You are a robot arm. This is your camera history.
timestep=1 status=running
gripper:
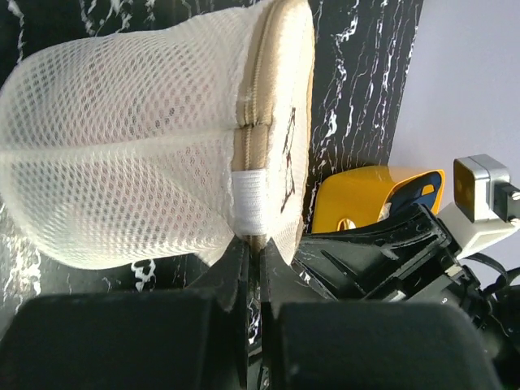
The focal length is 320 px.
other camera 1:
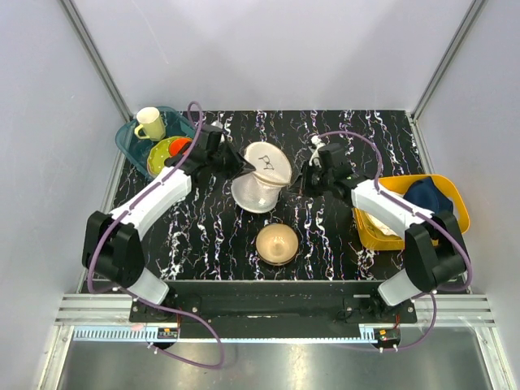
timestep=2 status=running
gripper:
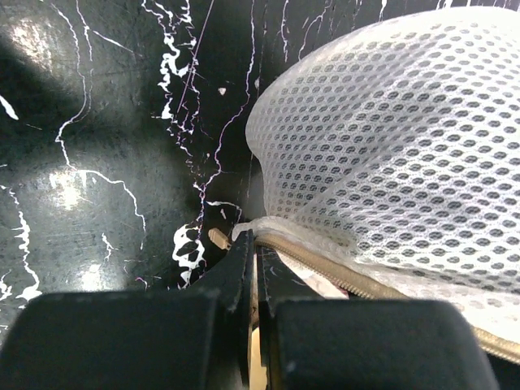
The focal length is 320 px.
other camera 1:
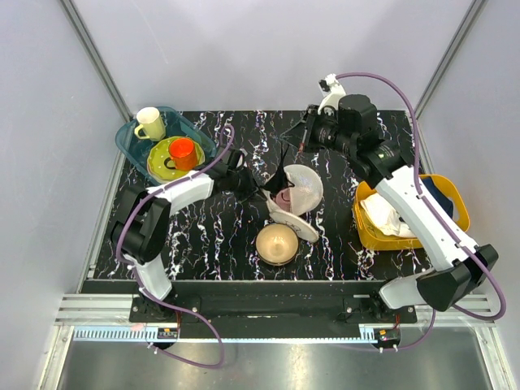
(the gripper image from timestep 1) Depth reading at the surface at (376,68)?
56.0 centimeters

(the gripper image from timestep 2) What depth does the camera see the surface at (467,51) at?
10.8 centimeters

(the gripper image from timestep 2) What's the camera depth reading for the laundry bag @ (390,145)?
11.1 centimeters

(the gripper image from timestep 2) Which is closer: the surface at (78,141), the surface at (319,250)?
The surface at (319,250)

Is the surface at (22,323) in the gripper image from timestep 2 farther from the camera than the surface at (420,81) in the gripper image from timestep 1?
No

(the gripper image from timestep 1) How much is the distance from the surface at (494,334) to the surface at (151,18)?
37.0 centimeters

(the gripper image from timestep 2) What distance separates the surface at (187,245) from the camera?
22.3 centimeters

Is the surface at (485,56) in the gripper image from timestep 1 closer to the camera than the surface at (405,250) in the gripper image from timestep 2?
No

